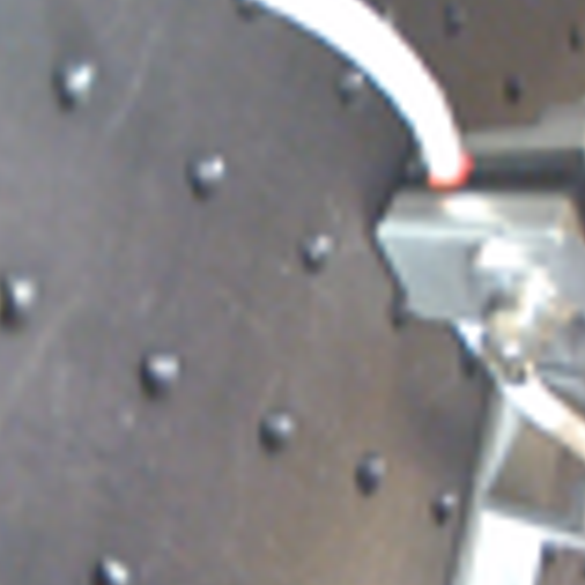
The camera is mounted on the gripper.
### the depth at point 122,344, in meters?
The camera is 0.113 m from point 122,344.

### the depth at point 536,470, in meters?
The camera is 0.167 m from point 536,470.

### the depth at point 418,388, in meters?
The camera is 0.157 m from point 418,388.

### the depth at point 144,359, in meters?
The camera is 0.116 m from point 144,359.

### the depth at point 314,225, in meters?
The camera is 0.137 m from point 314,225.

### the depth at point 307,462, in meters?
The camera is 0.137 m from point 307,462.

